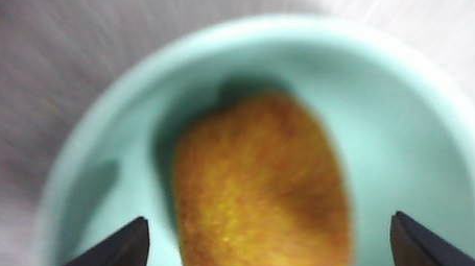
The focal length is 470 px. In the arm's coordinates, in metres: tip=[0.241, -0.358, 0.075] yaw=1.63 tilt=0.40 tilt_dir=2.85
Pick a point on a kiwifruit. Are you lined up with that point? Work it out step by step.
Kiwifruit: pixel (262, 211)
Where the gripper would land: (272, 223)
Offset right in the picture ≈ -0.002 m
Offset up in the picture ≈ 0.004 m
Picture right, in the arm's axes = (cos(yaw), sin(yaw)) = (cos(1.63), sin(1.63)) = (-0.059, 0.998)
Picture up, in the arm's axes = (-sin(yaw), cos(yaw)) = (-0.998, -0.059)
Move = offset right · picture right + offset up · picture up = -0.002 · (-0.059, 0.998) + 0.004 · (-0.998, -0.059) = (-0.004, -0.002) m
Target = tip + move = (0.241, -0.358) + (-0.004, -0.002) = (0.237, -0.360) m
Distance to move = √((-0.004)² + (-0.002)²) = 0.004 m
Lined up (within 0.02 m)? 0.004 < 0.02, so yes
